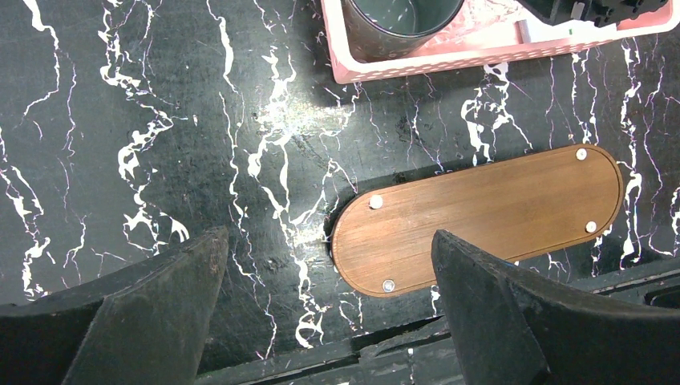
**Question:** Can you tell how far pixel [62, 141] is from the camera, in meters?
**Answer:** About 0.284 meters

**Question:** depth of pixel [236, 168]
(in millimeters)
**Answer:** About 311 millimeters

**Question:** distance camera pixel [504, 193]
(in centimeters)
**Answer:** About 33.0 centimeters

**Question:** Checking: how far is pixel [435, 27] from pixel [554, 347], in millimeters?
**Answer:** About 225 millimeters

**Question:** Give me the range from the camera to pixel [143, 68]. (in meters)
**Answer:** About 0.290 meters

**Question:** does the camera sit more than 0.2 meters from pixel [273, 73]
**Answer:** Yes

